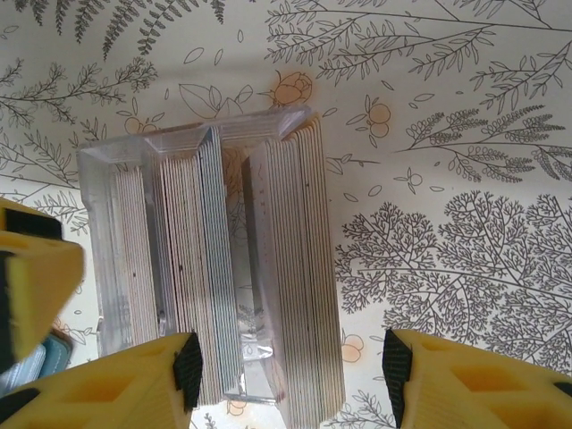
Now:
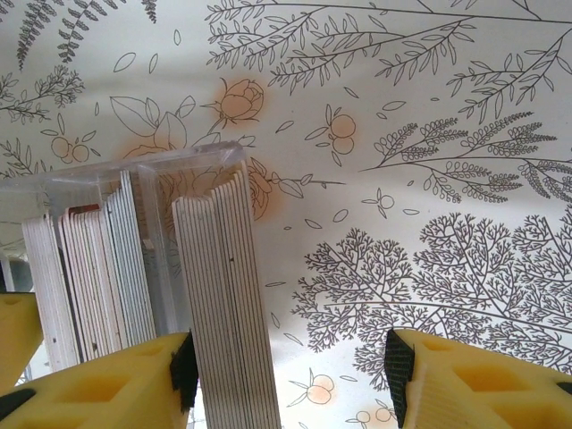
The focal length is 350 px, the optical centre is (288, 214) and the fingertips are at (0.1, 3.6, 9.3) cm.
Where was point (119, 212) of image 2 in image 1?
[208, 158]
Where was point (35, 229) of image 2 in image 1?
[127, 179]
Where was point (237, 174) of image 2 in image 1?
[314, 122]
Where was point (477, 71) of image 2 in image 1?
[496, 70]
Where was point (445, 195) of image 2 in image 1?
[467, 175]
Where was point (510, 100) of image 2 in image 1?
[525, 95]
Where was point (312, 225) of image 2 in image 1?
[349, 198]
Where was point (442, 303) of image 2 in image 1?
[463, 271]
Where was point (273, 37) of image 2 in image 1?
[323, 38]
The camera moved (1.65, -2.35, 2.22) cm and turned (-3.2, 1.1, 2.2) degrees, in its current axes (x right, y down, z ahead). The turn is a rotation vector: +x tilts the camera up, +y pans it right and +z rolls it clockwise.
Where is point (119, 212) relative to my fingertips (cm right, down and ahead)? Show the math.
Same point in image 1: (208, 158)
Lens distortion: small
Without the rotation = (208, 158) rotated by (3.2, -1.1, -2.2) degrees = (198, 141)
Disparity in x = 198 − 119 = 79 px
Pixels from centre = 198 − 288 = -90 px
Depth = (focal length × move right − pixels from centre × move ahead) ÷ disparity = (350 × 1.65 − (-90) × 2.22) ÷ 79 = (577.5 − (-199.8)) ÷ 79 = 777.3 ÷ 79 = 9.8 cm
Right of the camera = (x − centre x) × depth ÷ focal length = (119 − 288) × 9.8 ÷ 350 = -4.7 cm
Down from the camera = (y − centre y) × depth ÷ focal length = (212 − 214) × 9.8 ÷ 350 = -0.1 cm
From the fingertips = (right, down, depth) − fingertips = (-4.7, -0.1, 9.8) − (0.1, 3.6, 9.3) = (-4.8, -3.7, 0.5) cm
If I closed now, would that point be between the fingertips? no
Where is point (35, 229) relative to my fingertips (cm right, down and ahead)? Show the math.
Same point in image 1: (127, 179)
Lens distortion: small
Without the rotation = (127, 179) rotated by (3.2, -1.1, -2.2) degrees = (116, 165)
Disparity in x = 116 − 35 = 81 px
Pixels from centre = 116 − 288 = -172 px
Depth = (focal length × move right − pixels from centre × move ahead) ÷ disparity = (350 × 1.65 − (-172) × 2.22) ÷ 81 = (577.5 − (-381.84)) ÷ 81 = 959.34 ÷ 81 = 11.8 cm
Right of the camera = (x − centre x) × depth ÷ focal length = (35 − 288) × 11.8 ÷ 350 = -8.5 cm
Down from the camera = (y − centre y) × depth ÷ focal length = (229 − 214) × 11.8 ÷ 350 = 0.5 cm
From the fingertips = (right, down, depth) − fingertips = (-8.5, 0.5, 11.8) − (0.1, 3.6, 9.3) = (-8.6, -3.1, 2.5) cm
If I closed now, would that point be between the fingertips? no
